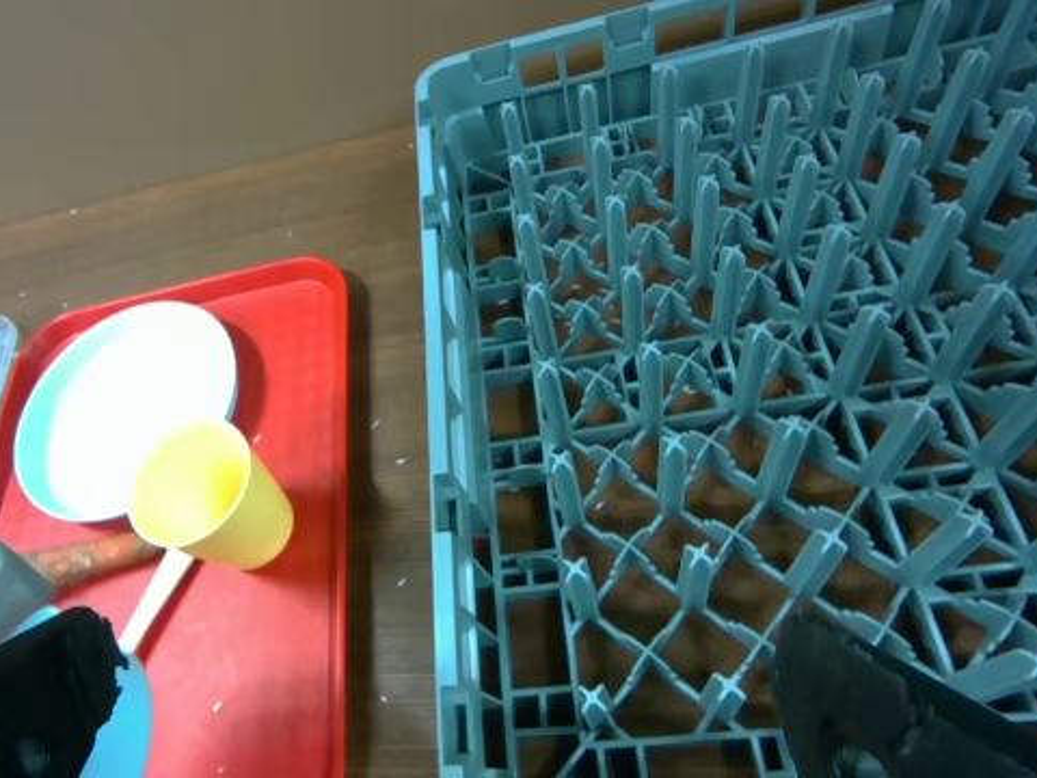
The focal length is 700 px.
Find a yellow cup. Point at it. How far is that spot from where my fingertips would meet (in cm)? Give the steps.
Where the fingertips would meet: at (438, 645), depth ≈ 9.5 cm
Yellow cup: at (214, 483), depth ≈ 41.7 cm
Forward = object depth - fingertip depth = 41.7 - 9.5 = 32.2 cm
Right of the fingertips ≈ -13.4 cm
Down from the fingertips ≈ 2.2 cm
Distance = sqrt(forward^2 + right^2 + down^2) = sqrt(32.2^2 + (-13.4)^2 + 2.2^2) = 34.9 cm
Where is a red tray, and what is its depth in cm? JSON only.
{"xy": [243, 649], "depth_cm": 42.1}
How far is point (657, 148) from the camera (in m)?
0.510
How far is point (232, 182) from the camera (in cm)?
65.7
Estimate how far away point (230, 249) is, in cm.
61.0
